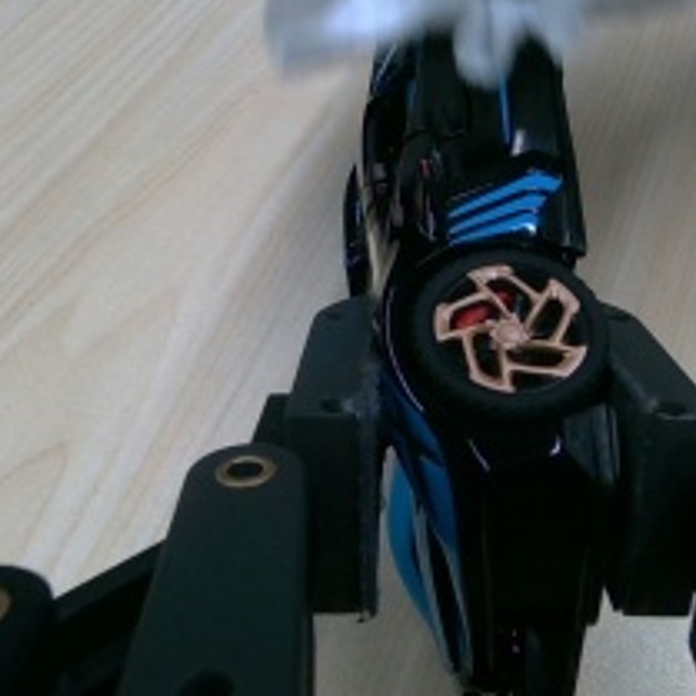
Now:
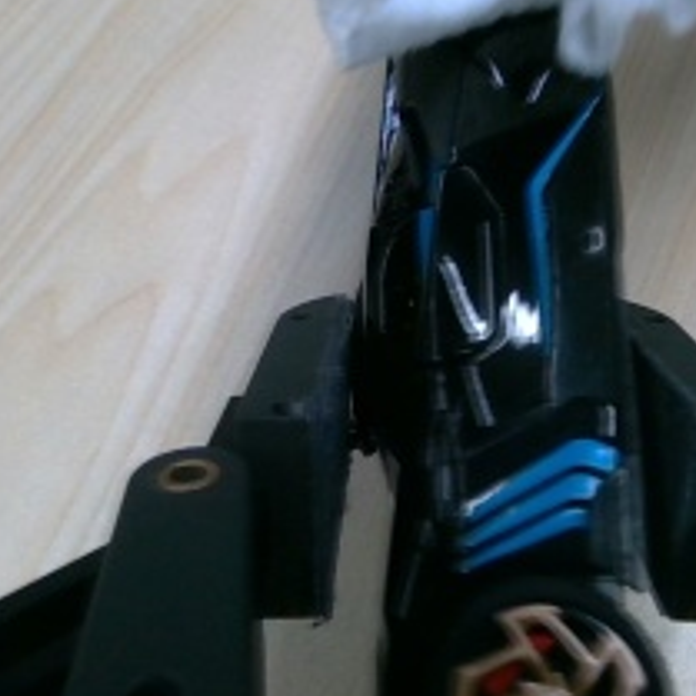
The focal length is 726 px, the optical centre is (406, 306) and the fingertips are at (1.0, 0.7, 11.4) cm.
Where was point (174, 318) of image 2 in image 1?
[83, 479]
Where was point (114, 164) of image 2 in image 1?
[40, 320]
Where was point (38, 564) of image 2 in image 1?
out of view
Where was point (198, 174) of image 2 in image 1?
[124, 329]
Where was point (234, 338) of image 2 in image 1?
[144, 501]
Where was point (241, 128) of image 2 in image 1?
[172, 283]
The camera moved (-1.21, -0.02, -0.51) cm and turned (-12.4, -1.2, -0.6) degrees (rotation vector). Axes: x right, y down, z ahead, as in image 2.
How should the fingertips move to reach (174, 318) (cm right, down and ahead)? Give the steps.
In image 1: (83, 479)
Lens distortion: small
Corrected for the turn = (83, 479) rotated by (12.4, 1.2, 0.6) degrees = (108, 315)
Shift in x = 108 - 174 = -66 px
Pixels from centre = 108 - 406 = -298 px
Depth = (focal length * move right - pixels from centre * move ahead) / shift = (726 * (-1.21) - (-298) * (-0.51)) / (-66) = (-878.46 - 151.98) / (-66) = -1030.44 / (-66) = 15.6 cm
Right of the camera = (x - centre x) * depth / focal length = (174 - 406) * 15.6 / 726 = -5.0 cm
Down from the camera = (y - centre y) * depth / focal length = (318 - 306) * 15.6 / 726 = 0.3 cm
From the fingertips = (right, down, depth) - fingertips = (-5.0, 0.3, 15.6) - (1.0, 0.7, 11.4) = (-6.0, -0.4, 4.2) cm
Between the fingers? no
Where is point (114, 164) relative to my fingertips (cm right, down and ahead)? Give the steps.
In image 1: (40, 320)
Lens distortion: small
Corrected for the turn = (40, 320) rotated by (12.4, 1.2, 0.6) degrees = (53, 158)
Shift in x = 53 - 114 = -61 px
Pixels from centre = 53 - 406 = -353 px
Depth = (focal length * move right - pixels from centre * move ahead) / shift = (726 * (-1.21) - (-353) * (-0.51)) / (-61) = (-878.46 - 180.03) / (-61) = -1058.49 / (-61) = 17.4 cm
Right of the camera = (x - centre x) * depth / focal length = (114 - 406) * 17.4 / 726 = -7.0 cm
Down from the camera = (y - centre y) * depth / focal length = (164 - 306) * 17.4 / 726 = -3.4 cm
From the fingertips = (right, down, depth) - fingertips = (-7.0, -3.4, 17.4) - (1.0, 0.7, 11.4) = (-8.0, -4.1, 6.0) cm
Between the fingers? no
